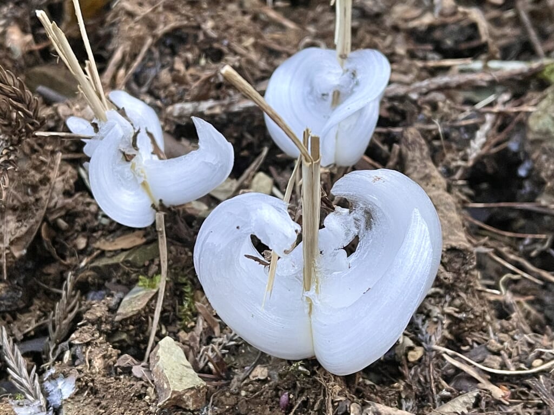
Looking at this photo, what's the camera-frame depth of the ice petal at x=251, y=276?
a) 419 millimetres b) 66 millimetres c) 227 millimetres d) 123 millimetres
c
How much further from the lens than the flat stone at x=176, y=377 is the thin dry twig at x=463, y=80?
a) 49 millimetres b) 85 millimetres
b
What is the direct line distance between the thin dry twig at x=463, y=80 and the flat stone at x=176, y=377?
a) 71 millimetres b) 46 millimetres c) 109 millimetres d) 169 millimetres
d
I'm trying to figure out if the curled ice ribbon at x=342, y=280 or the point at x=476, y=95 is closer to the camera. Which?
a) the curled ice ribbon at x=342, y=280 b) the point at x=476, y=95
a
